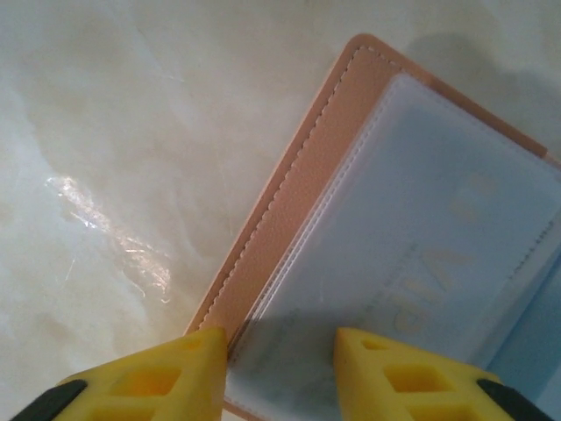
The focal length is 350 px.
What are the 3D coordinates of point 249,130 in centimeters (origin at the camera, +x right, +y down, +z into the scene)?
(-0.8, -2.2, 9.1)

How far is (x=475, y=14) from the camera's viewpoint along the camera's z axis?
89 mm

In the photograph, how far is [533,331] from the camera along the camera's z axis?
0.093 metres

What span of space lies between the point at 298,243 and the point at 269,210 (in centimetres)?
1.1

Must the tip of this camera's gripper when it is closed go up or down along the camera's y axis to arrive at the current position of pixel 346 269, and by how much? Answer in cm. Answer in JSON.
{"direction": "up", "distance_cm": 2.1}

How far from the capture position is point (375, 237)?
0.283 ft

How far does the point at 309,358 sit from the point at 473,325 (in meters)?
0.043

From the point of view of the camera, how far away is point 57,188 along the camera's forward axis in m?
0.092

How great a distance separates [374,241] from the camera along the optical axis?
0.283 ft

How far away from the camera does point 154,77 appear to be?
0.292ft

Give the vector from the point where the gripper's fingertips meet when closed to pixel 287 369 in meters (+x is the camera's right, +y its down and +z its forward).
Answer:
(0.001, 0.005, -0.003)

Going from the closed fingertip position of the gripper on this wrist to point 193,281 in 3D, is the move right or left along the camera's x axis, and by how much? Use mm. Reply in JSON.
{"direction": "left", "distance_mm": 25}

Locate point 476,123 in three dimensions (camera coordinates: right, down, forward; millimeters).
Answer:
(48, -22, 83)

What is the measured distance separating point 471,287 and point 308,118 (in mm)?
60

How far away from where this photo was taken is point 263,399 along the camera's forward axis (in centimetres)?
9.2

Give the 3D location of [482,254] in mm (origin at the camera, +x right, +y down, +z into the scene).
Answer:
(51, 10, 87)

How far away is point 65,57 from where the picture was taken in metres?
0.088

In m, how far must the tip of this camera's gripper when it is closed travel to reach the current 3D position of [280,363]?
0.005

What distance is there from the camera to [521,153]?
0.277 feet

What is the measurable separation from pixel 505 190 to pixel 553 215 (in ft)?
0.047

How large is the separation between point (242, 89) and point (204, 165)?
0.022 m

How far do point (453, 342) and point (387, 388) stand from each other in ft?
0.125
